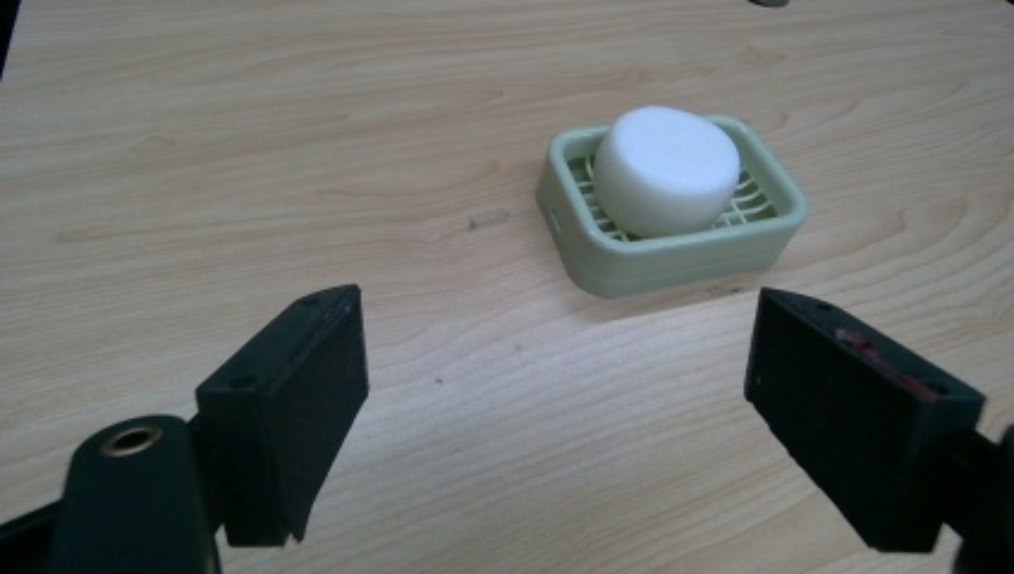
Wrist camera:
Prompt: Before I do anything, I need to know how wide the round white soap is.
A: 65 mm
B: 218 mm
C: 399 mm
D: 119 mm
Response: A

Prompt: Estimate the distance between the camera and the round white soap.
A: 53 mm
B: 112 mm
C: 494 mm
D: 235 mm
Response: D

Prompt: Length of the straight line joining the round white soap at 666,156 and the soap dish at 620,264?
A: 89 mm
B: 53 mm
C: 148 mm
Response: B

